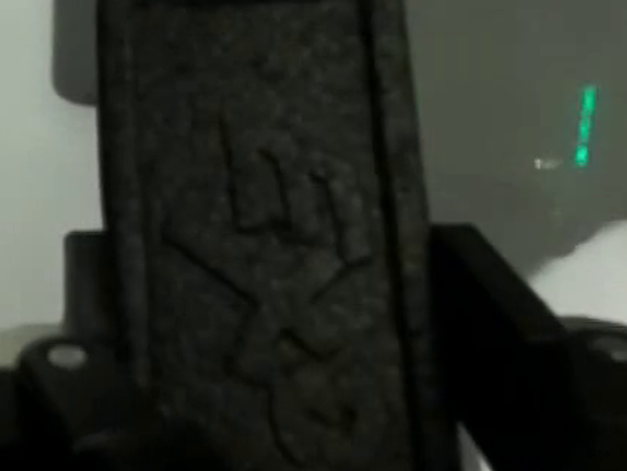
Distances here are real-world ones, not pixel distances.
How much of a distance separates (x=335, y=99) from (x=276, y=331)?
38mm

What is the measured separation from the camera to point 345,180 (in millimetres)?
166

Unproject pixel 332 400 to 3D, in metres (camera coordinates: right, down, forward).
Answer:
(0.002, 0.023, 0.155)

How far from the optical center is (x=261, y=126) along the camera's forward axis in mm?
165

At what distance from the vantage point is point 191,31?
0.167 meters

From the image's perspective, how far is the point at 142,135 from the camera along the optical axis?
0.526ft

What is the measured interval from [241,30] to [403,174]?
3.3 cm

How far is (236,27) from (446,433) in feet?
0.222

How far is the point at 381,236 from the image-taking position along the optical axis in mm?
165

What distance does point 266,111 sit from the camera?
6.54 inches

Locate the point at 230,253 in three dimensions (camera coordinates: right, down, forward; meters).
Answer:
(-0.012, 0.003, 0.158)

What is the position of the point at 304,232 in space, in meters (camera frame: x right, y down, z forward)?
(-0.002, 0.000, 0.161)

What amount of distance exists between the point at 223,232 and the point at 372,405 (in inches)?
1.25

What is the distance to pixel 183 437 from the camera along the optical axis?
0.101 metres

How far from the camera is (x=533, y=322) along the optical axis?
0.468ft

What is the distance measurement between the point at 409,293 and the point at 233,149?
3.3cm

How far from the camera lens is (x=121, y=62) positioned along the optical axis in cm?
16.2
